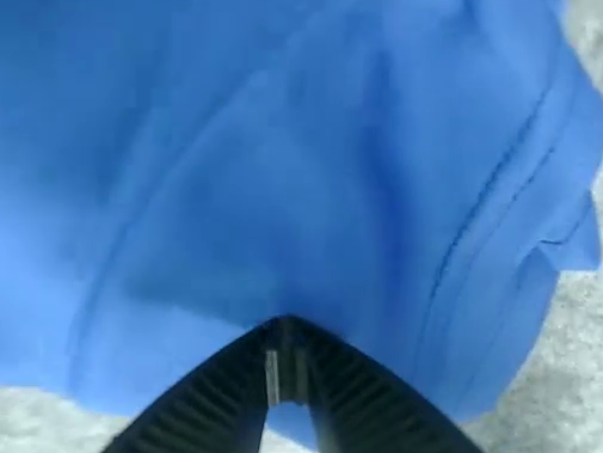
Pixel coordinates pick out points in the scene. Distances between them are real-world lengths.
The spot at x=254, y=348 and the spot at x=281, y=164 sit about 4.2 cm from each other.
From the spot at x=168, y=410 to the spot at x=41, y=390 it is 8.4 cm.
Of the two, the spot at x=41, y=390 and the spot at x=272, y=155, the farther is the spot at x=41, y=390.
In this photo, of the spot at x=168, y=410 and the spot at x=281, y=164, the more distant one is the spot at x=281, y=164.
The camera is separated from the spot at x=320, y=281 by 13.7 cm.
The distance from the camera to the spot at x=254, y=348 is 11.7 cm.
